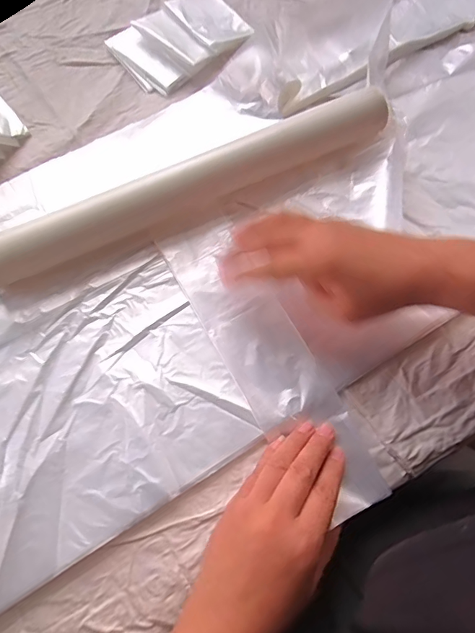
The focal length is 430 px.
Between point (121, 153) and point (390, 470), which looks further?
point (121, 153)

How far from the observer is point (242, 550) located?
257 mm

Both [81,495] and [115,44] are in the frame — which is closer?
[81,495]

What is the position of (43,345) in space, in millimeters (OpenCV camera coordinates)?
(-152, 23, 333)

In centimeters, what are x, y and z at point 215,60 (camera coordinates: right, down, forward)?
(-2.3, -26.6, 43.8)

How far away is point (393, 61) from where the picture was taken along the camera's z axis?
0.431m

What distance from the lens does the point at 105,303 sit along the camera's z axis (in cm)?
34.5

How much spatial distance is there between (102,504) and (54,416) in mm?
73

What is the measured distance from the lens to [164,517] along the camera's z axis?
300 millimetres

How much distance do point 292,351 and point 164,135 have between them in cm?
24.1

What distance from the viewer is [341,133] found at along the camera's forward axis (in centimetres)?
37.8

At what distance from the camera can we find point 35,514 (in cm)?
29.3

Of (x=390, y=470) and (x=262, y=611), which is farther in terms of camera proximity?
(x=390, y=470)

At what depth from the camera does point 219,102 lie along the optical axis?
0.411 meters

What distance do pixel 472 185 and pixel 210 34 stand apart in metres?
0.297

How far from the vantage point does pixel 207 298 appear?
0.347 meters

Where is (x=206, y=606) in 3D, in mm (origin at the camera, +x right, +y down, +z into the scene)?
(-18, 167, 251)

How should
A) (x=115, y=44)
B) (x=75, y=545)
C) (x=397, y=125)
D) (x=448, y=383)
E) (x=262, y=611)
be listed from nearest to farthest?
(x=262, y=611)
(x=75, y=545)
(x=448, y=383)
(x=397, y=125)
(x=115, y=44)

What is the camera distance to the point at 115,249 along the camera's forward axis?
1.168 feet

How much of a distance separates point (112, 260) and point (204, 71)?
23.2 cm

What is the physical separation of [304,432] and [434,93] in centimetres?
34.3

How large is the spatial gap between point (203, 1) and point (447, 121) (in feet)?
0.936

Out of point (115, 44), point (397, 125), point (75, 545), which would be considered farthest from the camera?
point (115, 44)
